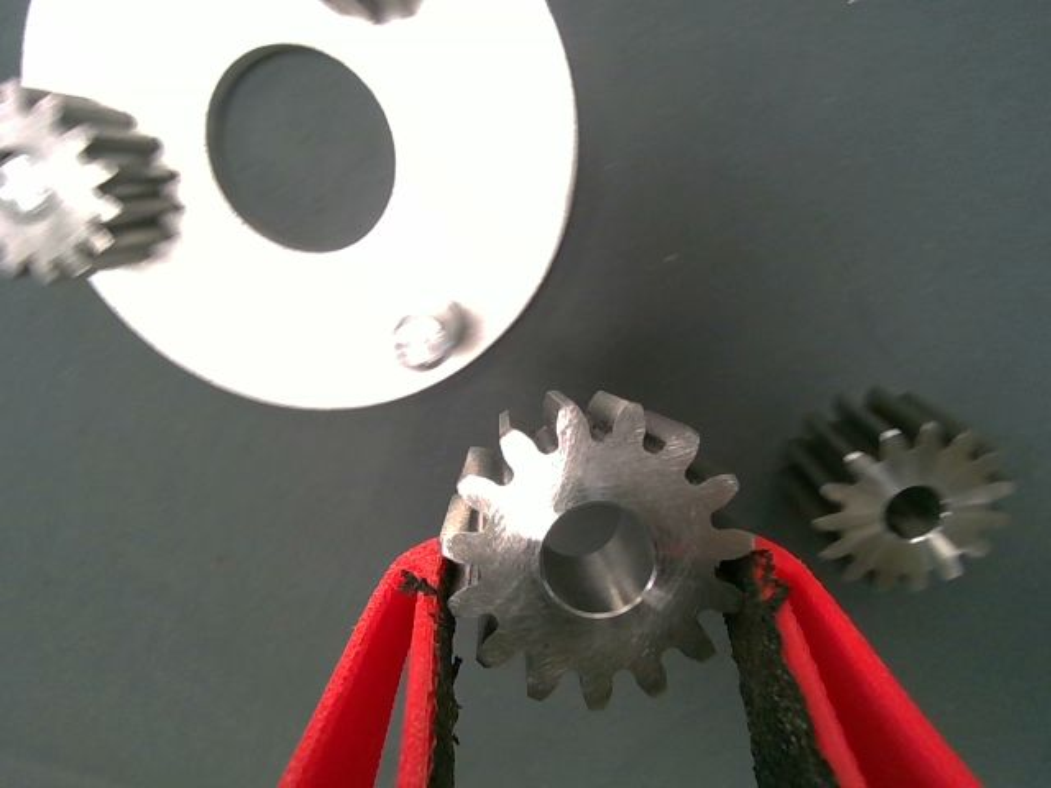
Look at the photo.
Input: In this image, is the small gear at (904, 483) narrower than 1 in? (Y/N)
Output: N.
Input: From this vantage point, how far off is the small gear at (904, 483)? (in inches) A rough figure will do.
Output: 6
